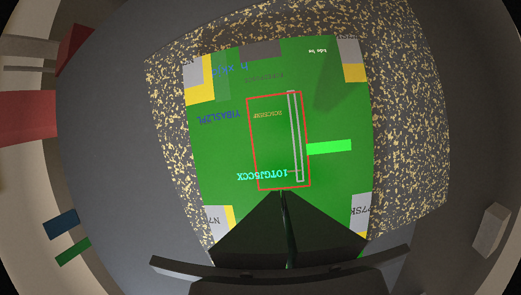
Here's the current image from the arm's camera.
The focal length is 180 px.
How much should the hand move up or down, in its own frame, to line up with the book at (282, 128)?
3.2 centimetres up

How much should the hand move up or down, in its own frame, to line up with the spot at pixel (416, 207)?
4.3 centimetres down

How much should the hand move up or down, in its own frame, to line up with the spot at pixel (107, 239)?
19.5 centimetres down

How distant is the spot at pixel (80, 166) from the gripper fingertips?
37.2 centimetres

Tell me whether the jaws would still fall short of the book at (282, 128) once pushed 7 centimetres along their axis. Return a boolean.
false

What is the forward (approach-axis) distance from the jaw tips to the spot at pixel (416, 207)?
0.7 centimetres

